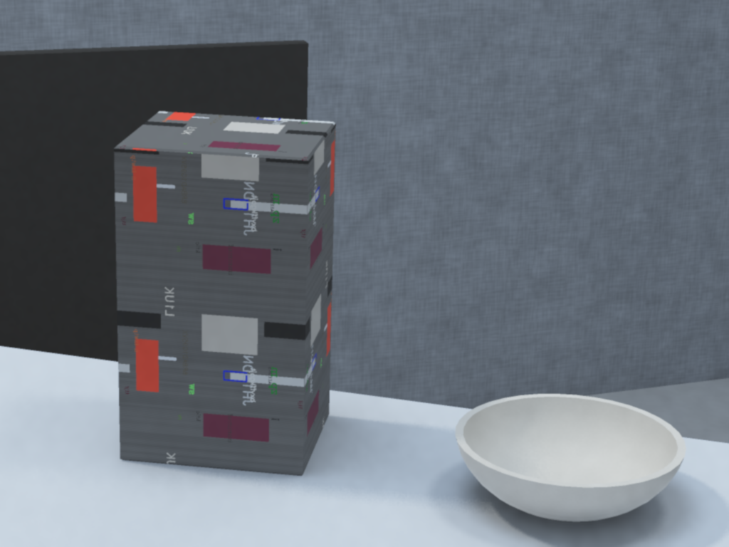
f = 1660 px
Question: delta depth the spot at pixel x=673, y=159 vs the bowl located at x=569, y=454?
Answer: 113.8 inches.

Question: What depth does the camera see the box located at x=224, y=290 at?
Answer: 23.9 inches.

Question: depth from camera for the spot at pixel x=126, y=194
Answer: 23.7 inches.

Question: Work out how far the spot at pixel x=336, y=327 is from the camera's viewpoint.
Answer: 132.5 inches.

Question: Estimate the distance that separates the spot at pixel x=673, y=423 and the box located at x=224, y=290.
Answer: 117.8 inches.

Question: In this picture, how far from the camera is the spot at pixel x=237, y=532?
Answer: 22.9 inches.

Question: Can you see whether the spot at pixel x=33, y=271 or the spot at pixel x=486, y=196 is farther from the camera?
Answer: The spot at pixel x=486, y=196.

